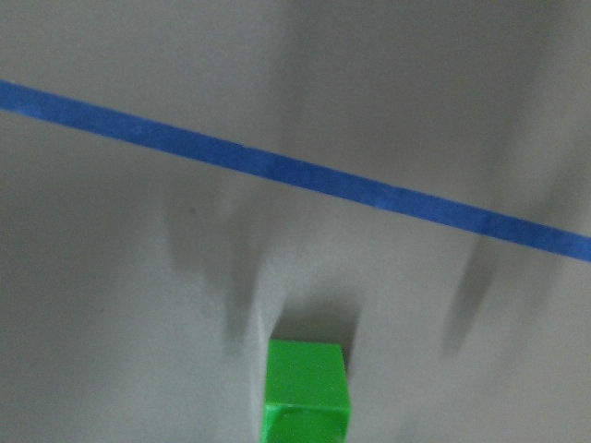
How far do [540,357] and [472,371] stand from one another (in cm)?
3.1

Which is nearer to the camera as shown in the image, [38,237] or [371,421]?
[38,237]

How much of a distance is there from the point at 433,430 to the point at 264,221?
0.433 ft

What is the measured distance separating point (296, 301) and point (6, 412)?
14.7 centimetres

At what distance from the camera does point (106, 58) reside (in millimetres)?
151

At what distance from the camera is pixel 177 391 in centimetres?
19.5

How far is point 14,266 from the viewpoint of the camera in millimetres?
175

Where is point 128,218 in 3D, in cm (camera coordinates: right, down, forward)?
(-6.7, -0.1, 17.0)

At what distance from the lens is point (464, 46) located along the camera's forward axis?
0.15 metres

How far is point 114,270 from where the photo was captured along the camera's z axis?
176 millimetres

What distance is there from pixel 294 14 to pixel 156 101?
5.8 cm

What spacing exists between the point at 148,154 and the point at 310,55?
7.1 centimetres

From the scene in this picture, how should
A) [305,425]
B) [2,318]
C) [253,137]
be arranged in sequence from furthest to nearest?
[2,318] > [253,137] > [305,425]

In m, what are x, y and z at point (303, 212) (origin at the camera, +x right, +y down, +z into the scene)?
(0.003, -0.003, 0.171)

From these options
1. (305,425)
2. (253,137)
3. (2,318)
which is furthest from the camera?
(2,318)

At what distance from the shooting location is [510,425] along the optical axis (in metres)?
0.20

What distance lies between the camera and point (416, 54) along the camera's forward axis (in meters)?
0.15

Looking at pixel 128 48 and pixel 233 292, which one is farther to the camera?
pixel 233 292

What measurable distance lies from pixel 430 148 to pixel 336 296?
0.07m

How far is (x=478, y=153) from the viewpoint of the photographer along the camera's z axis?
0.17 metres

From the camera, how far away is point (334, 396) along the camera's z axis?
153 mm

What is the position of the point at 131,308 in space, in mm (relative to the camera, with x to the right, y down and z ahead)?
(-70, 38, 181)

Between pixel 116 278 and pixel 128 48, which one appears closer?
pixel 128 48
